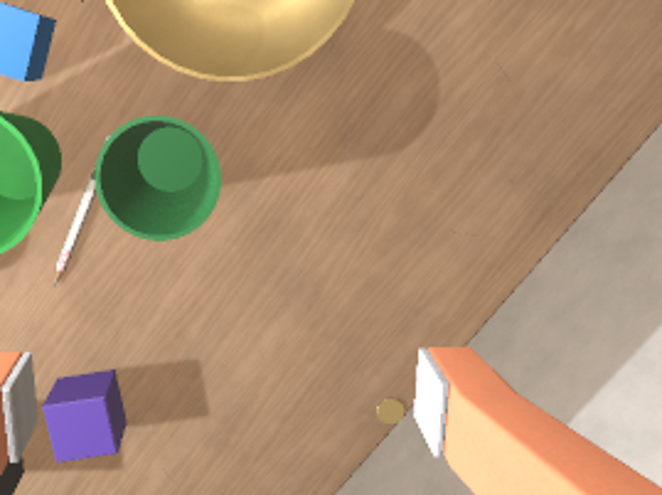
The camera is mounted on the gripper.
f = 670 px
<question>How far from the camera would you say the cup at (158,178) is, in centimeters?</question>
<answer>43.8</answer>
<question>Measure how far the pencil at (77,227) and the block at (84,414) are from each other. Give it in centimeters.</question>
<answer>12.6</answer>
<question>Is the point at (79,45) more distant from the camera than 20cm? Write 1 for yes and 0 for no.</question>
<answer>1</answer>
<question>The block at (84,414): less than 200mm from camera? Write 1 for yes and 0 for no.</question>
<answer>0</answer>
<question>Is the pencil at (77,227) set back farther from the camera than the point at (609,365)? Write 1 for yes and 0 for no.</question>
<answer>0</answer>
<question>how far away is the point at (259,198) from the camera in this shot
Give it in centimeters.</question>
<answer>45.7</answer>
